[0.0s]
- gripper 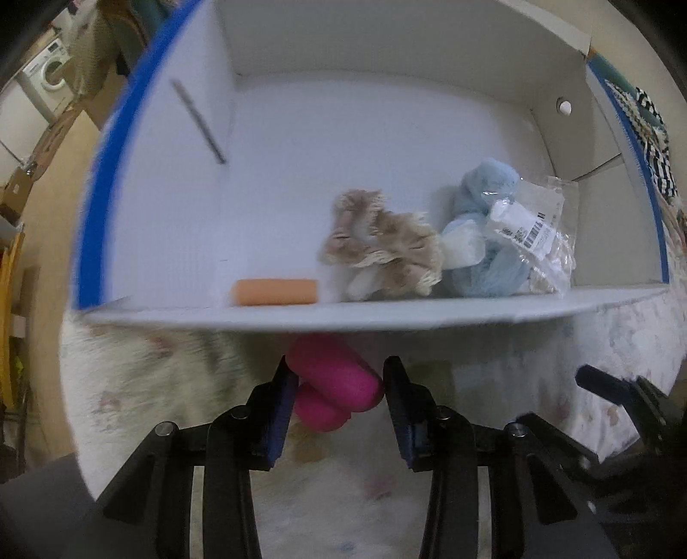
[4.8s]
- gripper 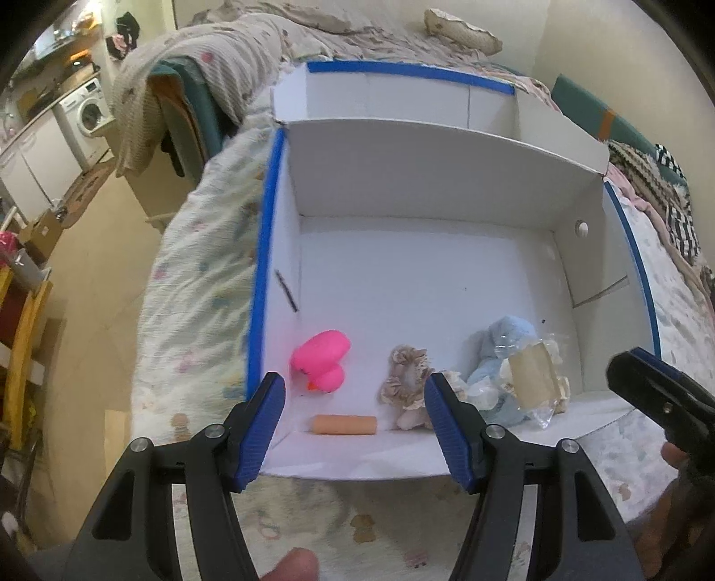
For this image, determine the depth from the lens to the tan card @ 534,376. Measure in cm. 15.3 cm
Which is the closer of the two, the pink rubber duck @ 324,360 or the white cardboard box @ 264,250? the white cardboard box
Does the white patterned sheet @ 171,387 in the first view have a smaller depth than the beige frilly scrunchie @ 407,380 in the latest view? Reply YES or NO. YES
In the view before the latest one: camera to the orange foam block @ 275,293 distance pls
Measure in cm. 15.3 cm
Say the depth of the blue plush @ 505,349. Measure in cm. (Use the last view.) 20.9 cm
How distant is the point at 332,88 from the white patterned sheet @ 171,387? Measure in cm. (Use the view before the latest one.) 26.7 cm
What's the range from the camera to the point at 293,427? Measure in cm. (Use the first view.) 14.5 cm
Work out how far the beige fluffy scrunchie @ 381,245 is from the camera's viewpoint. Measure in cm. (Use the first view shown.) 14.8 cm
